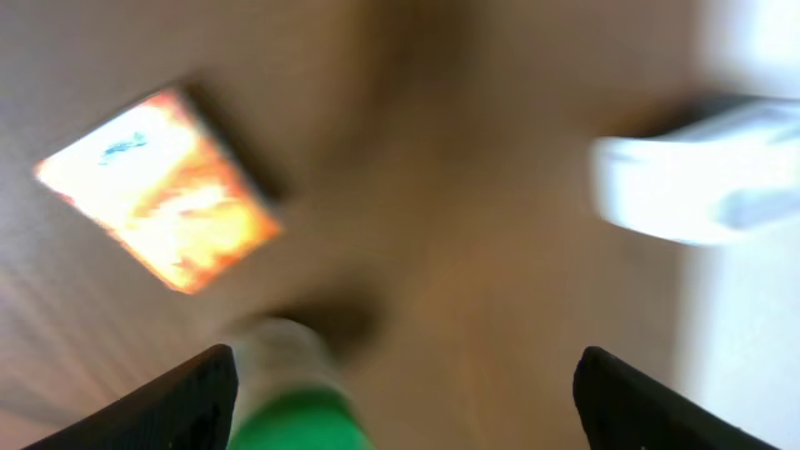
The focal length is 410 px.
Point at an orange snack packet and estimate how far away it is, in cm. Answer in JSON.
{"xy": [148, 175], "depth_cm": 18.0}
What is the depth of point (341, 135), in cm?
23.0
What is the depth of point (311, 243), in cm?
24.3
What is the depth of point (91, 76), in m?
0.17
